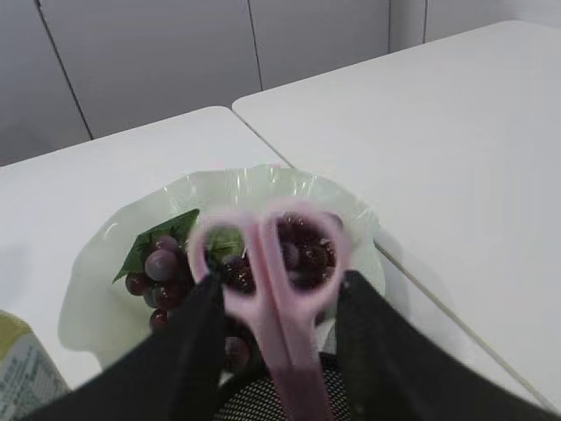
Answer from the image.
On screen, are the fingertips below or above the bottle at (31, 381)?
The fingertips appear above the bottle at (31, 381) in the 2D image.
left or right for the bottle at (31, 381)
Left, judging by the image.
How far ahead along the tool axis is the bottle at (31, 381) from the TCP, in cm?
2.6 cm ahead.
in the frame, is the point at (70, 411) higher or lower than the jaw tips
The point at (70, 411) is lower in the frame.
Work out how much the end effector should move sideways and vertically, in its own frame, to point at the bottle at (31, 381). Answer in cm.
Shift 9.6 cm left and 6.4 cm down.
